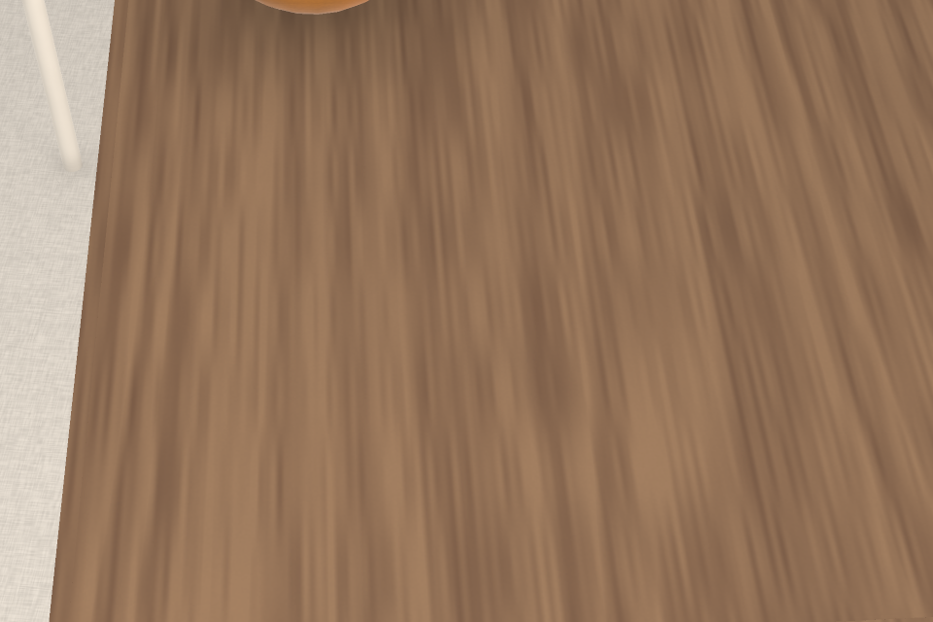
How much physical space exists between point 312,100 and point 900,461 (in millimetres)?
180

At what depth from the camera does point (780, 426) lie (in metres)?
0.36

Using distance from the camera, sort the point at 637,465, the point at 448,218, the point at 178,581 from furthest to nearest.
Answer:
the point at 448,218
the point at 637,465
the point at 178,581

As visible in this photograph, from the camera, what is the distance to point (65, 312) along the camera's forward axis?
6.922 ft

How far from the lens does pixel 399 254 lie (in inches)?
15.14

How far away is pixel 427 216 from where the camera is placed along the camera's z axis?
39.3cm

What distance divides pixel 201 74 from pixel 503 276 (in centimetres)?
10.7

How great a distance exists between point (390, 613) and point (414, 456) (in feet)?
0.13

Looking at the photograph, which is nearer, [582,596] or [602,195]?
[582,596]

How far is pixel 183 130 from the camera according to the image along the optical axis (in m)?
0.41

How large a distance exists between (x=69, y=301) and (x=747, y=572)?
1.89m

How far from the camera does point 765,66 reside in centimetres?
43.2

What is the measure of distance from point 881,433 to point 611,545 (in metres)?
0.07

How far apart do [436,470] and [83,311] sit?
0.315 feet

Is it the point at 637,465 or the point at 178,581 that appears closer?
the point at 178,581

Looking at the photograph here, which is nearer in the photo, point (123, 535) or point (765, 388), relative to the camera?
point (123, 535)

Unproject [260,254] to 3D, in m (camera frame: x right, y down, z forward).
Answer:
(-0.051, -0.014, 0.383)

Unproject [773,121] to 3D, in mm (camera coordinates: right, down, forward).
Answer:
(83, -51, 418)

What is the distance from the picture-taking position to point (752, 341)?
1.219ft

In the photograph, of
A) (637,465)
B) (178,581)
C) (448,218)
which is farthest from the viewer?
(448,218)

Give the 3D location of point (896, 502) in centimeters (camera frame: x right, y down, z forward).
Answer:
(9.7, 4.3, 34.5)

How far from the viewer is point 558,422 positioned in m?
0.35

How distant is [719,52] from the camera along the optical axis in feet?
1.43
